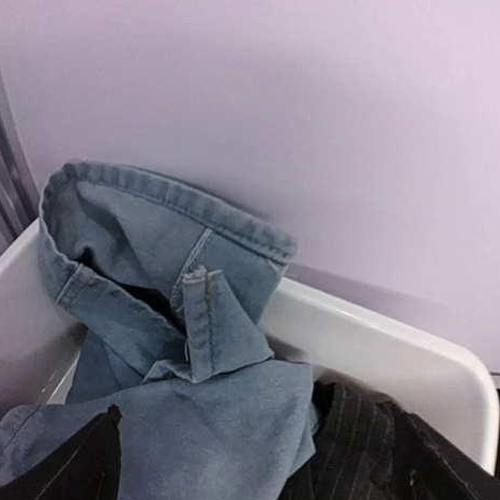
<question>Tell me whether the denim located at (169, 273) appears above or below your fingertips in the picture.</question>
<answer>above</answer>
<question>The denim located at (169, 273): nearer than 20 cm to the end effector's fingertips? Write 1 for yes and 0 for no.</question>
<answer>1</answer>
